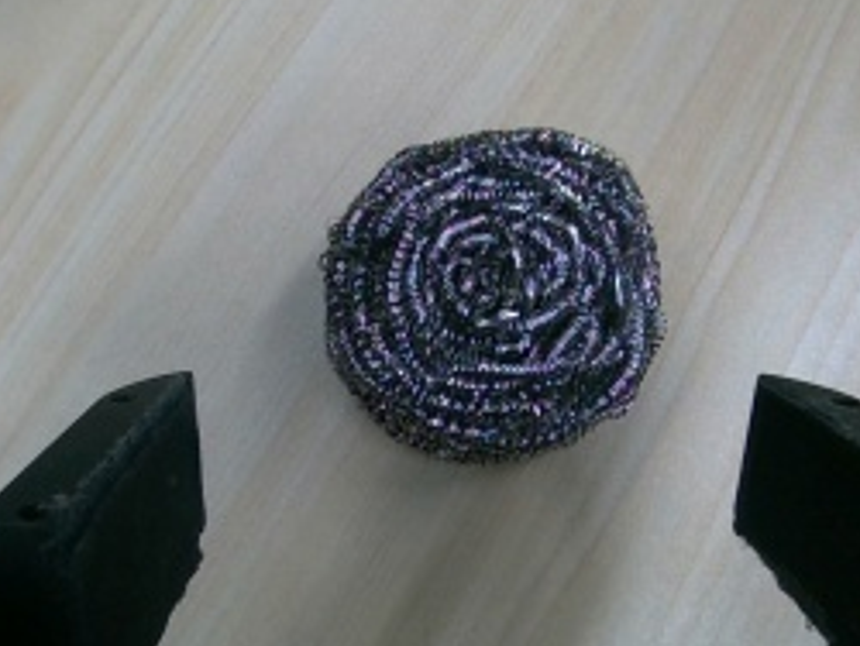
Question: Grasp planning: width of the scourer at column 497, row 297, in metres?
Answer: 0.054 metres

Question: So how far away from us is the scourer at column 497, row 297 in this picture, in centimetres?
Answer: 11.7 centimetres

